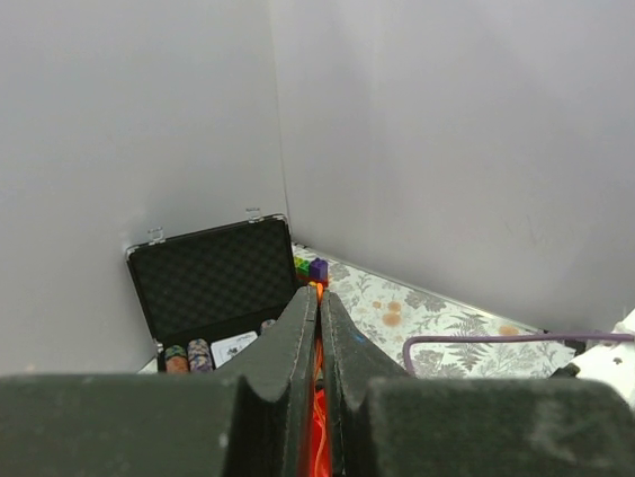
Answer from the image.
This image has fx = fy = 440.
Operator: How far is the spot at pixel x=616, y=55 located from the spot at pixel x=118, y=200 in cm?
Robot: roughly 80.4 centimeters
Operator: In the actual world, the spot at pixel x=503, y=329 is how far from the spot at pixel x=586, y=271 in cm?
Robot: roughly 19.3 centimeters
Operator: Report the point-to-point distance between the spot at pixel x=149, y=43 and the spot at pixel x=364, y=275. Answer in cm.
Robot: roughly 65.5 centimeters
